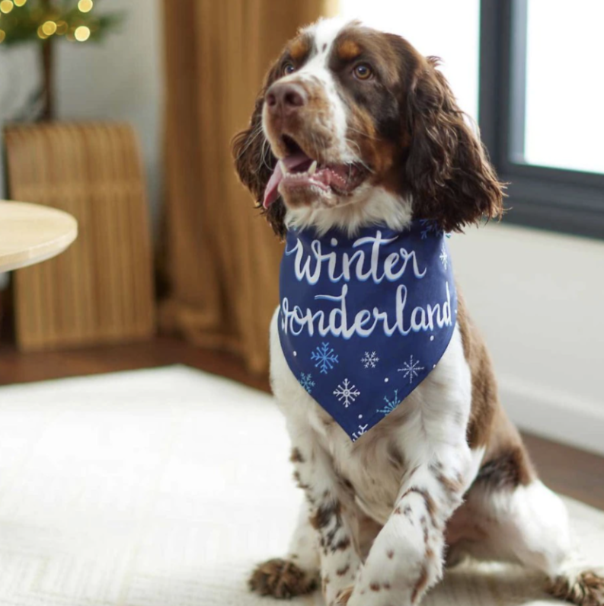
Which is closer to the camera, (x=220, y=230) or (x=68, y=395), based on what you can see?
(x=68, y=395)

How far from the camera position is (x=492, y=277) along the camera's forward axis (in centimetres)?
319

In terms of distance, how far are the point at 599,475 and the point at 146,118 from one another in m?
2.46

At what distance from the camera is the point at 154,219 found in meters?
4.56

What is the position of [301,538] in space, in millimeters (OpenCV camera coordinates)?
(-1, 417, 2121)

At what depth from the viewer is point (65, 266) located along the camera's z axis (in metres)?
3.99

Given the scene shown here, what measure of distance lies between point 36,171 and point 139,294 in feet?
1.76

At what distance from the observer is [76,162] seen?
3960mm

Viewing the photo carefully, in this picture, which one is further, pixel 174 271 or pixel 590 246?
pixel 174 271

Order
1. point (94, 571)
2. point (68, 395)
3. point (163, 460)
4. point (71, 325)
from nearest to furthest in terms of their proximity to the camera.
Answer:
point (94, 571) → point (163, 460) → point (68, 395) → point (71, 325)

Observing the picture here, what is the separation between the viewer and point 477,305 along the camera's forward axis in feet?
10.7

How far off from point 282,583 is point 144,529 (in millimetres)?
436

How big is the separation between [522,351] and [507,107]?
65 cm

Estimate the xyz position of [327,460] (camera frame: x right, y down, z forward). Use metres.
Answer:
(0.04, 0.25, 1.89)

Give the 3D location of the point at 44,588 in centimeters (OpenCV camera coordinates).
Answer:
(-46, 51, 212)

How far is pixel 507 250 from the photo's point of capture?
314 centimetres

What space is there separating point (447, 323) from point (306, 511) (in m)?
0.49

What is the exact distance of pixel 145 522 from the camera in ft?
8.02

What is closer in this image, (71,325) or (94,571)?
(94,571)

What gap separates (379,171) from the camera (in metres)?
1.76

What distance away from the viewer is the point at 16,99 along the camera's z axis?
177 inches

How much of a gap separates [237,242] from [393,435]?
2067 mm

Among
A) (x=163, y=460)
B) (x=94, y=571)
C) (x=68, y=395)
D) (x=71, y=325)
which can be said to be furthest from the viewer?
(x=71, y=325)
